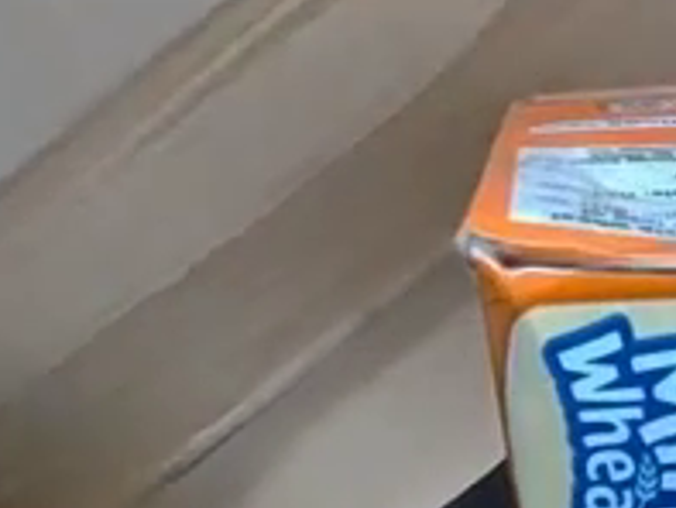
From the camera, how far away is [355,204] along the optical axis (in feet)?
0.675

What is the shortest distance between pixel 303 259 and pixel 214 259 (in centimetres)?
1.5

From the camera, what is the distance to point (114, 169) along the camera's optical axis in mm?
208

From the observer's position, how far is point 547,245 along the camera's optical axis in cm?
7.8

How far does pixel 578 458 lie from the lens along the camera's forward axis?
76 mm

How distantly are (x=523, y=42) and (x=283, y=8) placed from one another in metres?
0.041

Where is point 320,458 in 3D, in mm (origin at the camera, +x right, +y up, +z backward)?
(-2, -38, -214)

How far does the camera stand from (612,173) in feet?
0.315

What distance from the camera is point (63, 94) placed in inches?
8.14

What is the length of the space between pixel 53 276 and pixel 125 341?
0.053ft

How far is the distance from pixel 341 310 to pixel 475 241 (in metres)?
0.129

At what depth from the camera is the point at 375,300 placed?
0.208m

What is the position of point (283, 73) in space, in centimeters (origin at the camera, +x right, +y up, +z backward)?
(-0.8, 3.1, -20.3)

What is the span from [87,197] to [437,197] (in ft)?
0.195

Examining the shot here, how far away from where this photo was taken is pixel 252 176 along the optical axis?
206 mm

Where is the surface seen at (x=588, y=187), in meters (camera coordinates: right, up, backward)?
(0.021, 0.006, -0.091)

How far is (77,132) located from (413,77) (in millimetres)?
57

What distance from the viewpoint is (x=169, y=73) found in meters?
0.205

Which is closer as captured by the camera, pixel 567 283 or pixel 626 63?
pixel 567 283
